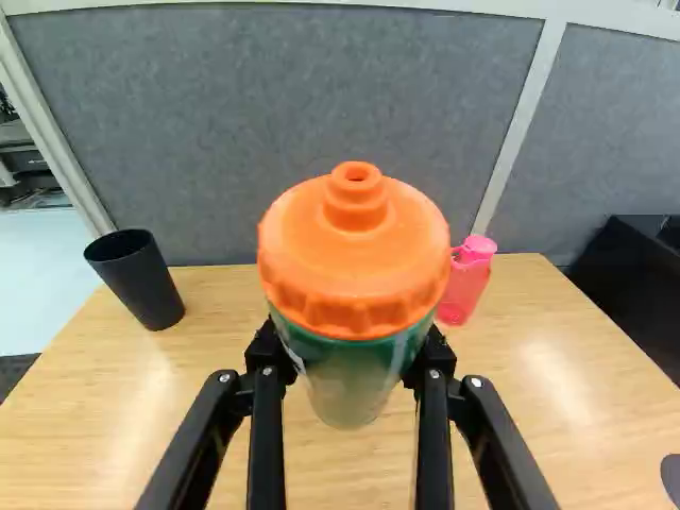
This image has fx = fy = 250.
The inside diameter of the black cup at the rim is 8.0 centimetres.
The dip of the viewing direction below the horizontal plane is 37°.
